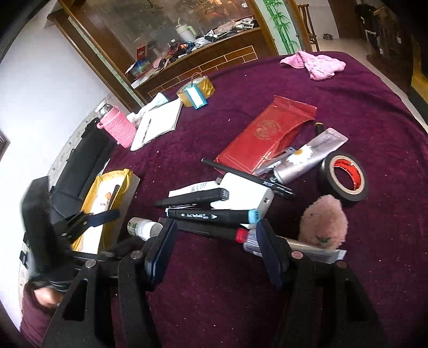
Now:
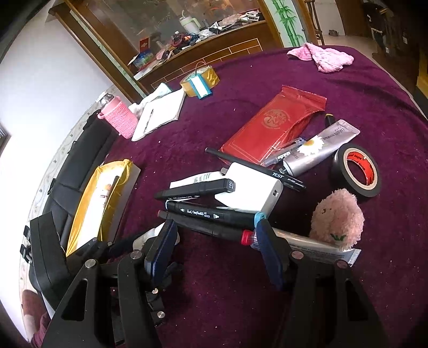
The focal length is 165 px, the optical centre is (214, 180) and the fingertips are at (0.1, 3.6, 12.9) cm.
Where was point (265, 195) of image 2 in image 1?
[256, 203]
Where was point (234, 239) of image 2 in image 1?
[231, 243]
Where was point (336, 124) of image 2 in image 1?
[324, 132]
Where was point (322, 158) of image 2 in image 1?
[311, 166]
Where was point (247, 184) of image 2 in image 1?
[240, 193]
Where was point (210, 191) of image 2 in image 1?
[206, 199]
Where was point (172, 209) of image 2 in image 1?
[172, 216]
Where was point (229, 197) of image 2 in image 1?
[223, 205]
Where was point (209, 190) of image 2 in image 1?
[205, 198]
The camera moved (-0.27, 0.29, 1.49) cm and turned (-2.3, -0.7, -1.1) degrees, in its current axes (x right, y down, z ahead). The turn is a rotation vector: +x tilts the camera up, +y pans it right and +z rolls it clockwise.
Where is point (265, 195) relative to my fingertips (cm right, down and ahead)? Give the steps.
Match in image 1: (256, 203)
Lens distortion: small
Without the rotation = (256, 203) rotated by (2.3, 0.7, 1.1) degrees = (258, 197)
Shift in x = 258 − 265 = -7 px, too small to triangulate
Depth ≈ 14.1 cm
Right of the camera = (x − centre x) × depth ÷ focal length = (265 − 214) × 14.1 ÷ 165 = 4.4 cm
Down from the camera = (y − centre y) × depth ÷ focal length = (195 − 180) × 14.1 ÷ 165 = 1.3 cm
Offset = (right, down, depth) − fingertips = (4.4, 1.3, 14.1) − (0.1, 3.6, 12.9) = (4.3, -2.3, 1.2) cm
If I closed now, would that point be between the fingertips? no
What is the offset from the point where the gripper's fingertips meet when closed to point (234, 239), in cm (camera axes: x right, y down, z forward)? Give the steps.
Match in image 1: (231, 243)
Lens distortion: small
Without the rotation = (231, 243) rotated by (2.3, 0.7, 1.1) degrees = (232, 236)
Shift in y = 236 − 239 = -3 px, too small to triangulate
Depth ≈ 13.3 cm
Right of the camera ≈ 1.7 cm
Down from the camera ≈ 4.9 cm
Offset = (right, down, depth) − fingertips = (1.7, 4.9, 13.3) − (0.1, 3.6, 12.9) = (1.6, 1.3, 0.4) cm
If I closed now, would that point be between the fingertips? maybe
